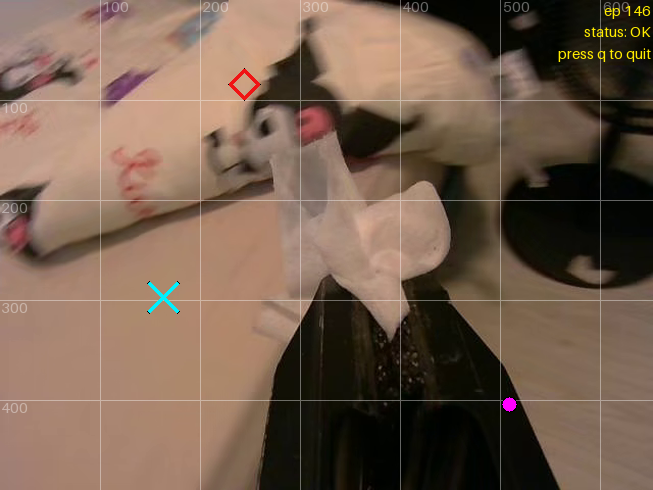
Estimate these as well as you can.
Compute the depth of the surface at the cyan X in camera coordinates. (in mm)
429

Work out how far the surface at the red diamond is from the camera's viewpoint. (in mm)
463

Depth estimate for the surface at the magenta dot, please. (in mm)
60

